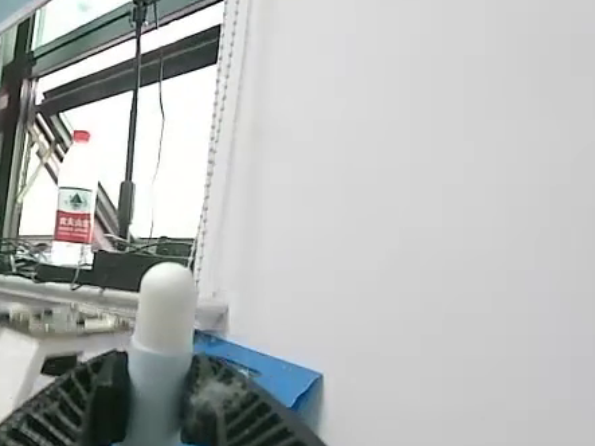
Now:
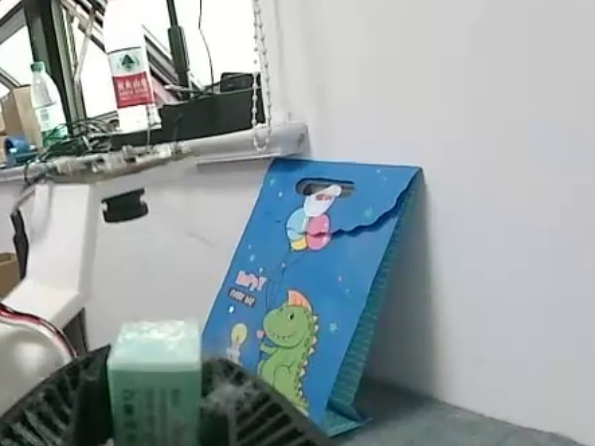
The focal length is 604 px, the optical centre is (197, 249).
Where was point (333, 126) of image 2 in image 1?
[252, 315]
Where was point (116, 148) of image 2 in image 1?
[41, 279]
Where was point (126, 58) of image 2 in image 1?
[76, 197]
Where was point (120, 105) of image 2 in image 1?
[57, 238]
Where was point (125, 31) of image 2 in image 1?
[82, 173]
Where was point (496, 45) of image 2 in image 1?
[402, 285]
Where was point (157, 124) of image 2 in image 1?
[88, 265]
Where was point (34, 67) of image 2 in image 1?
out of view
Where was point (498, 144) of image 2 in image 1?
[393, 372]
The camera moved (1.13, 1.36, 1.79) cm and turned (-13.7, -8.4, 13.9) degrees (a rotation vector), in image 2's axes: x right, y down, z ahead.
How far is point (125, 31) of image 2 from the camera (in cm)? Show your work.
In image 1: (82, 173)
Lens distortion: small
Without the rotation = (82, 173) rotated by (13.7, 8.4, -13.9) degrees = (134, 44)
Disparity in y = 44 - 31 = 13 px
Pixels from centre = 44 - 249 = -205 px
Depth = (focal length * move down - pixels from centre * move ahead) / disparity = (604 * 1.36 - (-205) * 1.79) / 13 = (821.44 - (-366.95)) / 13 = 1188.39 / 13 = 91.4 cm
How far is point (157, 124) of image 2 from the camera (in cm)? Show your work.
In image 1: (88, 265)
Lens distortion: small
Without the rotation = (88, 265) rotated by (13.7, 8.4, -13.9) degrees = (166, 136)
Disparity in y = 136 - 124 = 12 px
Pixels from centre = 136 - 249 = -113 px
Depth = (focal length * move down - pixels from centre * move ahead) / disparity = (604 * 1.36 - (-113) * 1.79) / 12 = (821.44 - (-202.27)) / 12 = 1023.71 / 12 = 85.3 cm
